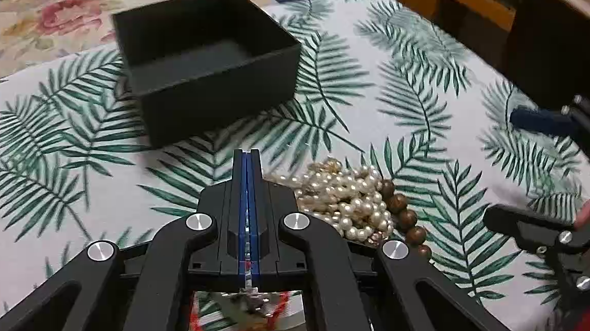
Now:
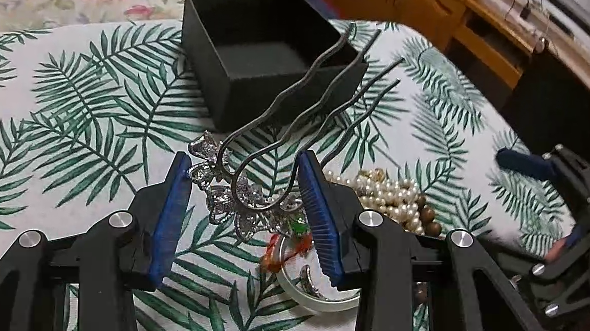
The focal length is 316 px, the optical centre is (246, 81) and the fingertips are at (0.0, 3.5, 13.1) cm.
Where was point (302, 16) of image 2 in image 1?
[241, 8]
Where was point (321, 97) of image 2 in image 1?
[255, 91]
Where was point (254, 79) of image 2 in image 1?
[163, 91]
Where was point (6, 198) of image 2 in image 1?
out of view
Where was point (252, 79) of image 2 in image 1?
[161, 92]
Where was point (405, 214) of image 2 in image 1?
[360, 209]
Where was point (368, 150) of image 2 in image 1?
[323, 138]
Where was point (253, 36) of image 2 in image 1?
[192, 41]
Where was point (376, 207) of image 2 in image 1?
[324, 206]
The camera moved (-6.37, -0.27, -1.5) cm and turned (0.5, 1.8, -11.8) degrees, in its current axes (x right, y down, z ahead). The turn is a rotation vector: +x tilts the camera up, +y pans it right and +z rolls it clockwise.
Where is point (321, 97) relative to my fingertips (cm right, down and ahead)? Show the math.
Match in image 1: (255, 91)
Lens distortion: small
Without the rotation = (255, 91) rotated by (-0.5, -1.8, 11.8) degrees = (243, 94)
Shift in x = 243 - 321 = -78 px
Pixels from centre = 243 - 246 = -3 px
Depth = (focal length * move right - pixels from centre * move ahead) / shift = (316 * (-6.37) - (-3) * (-1.5)) / (-78) = (-2012.92 - 4.5) / (-78) = -2017.42 / (-78) = 25.9 cm
Right of the camera ~ 6.3 cm
Down from the camera ~ 1.4 cm
Offset = (right, down, depth) - fingertips = (6.3, 1.4, 25.9) - (0.0, 3.5, 13.1) = (6.3, -2.1, 12.8) cm
Between the fingers? no
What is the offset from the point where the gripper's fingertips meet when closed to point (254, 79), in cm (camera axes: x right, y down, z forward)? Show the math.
Match in image 1: (163, 91)
Lens distortion: small
Without the rotation = (163, 91) rotated by (-0.5, -1.8, 11.8) degrees = (152, 75)
Shift in x = 152 - 254 = -102 px
Pixels from centre = 152 - 246 = -94 px
Depth = (focal length * move right - pixels from centre * move ahead) / shift = (316 * (-6.37) - (-94) * (-1.5)) / (-102) = (-2012.92 - 141) / (-102) = -2153.92 / (-102) = 21.1 cm
Right of the camera = (x - centre x) * depth / focal length = (254 - 246) * 21.1 / 316 = 0.5 cm
Down from the camera = (y - centre y) * depth / focal length = (79 - 81) * 21.1 / 316 = -0.1 cm
Offset = (right, down, depth) - fingertips = (0.5, -0.1, 21.1) - (0.0, 3.5, 13.1) = (0.5, -3.6, 8.0) cm
Between the fingers? no
